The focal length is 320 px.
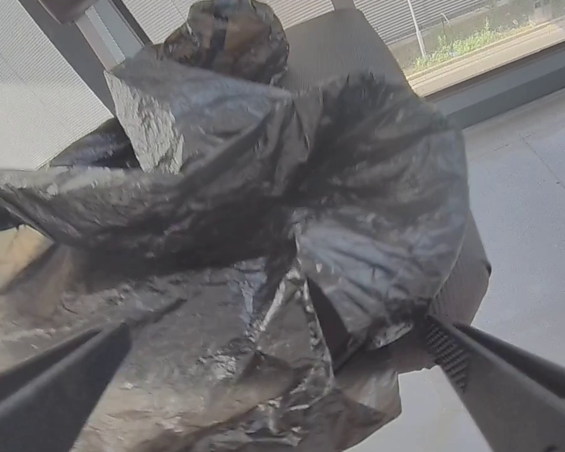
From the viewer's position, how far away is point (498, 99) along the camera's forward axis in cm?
60.6

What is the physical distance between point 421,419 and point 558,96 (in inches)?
28.58

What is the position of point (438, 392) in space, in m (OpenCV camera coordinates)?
(0.214, 0.238, 0.413)

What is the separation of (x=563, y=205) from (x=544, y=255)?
0.109 metres

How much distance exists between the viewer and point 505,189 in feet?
1.748

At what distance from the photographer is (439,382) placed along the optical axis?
1.383 feet

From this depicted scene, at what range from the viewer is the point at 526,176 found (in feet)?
1.711

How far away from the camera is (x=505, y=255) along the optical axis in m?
0.472

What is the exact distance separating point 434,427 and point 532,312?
212 mm

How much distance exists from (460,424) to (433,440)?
0.040 meters

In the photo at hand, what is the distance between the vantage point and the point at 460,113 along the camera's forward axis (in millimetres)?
643

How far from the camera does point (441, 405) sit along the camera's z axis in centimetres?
40.1

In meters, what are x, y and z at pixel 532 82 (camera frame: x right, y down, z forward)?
(0.577, -0.299, 0.573)

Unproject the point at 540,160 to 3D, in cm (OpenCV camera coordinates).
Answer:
(50.5, -10.6, 52.1)

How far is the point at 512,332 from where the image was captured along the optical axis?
1.332ft

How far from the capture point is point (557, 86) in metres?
0.567
